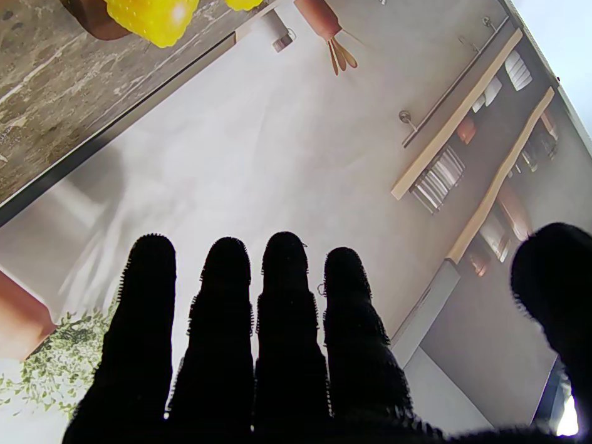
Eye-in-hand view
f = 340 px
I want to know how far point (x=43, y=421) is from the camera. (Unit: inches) around 17 inches
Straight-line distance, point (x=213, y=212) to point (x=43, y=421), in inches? around 14 inches
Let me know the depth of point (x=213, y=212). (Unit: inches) around 22 inches
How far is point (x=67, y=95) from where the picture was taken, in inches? around 11 inches
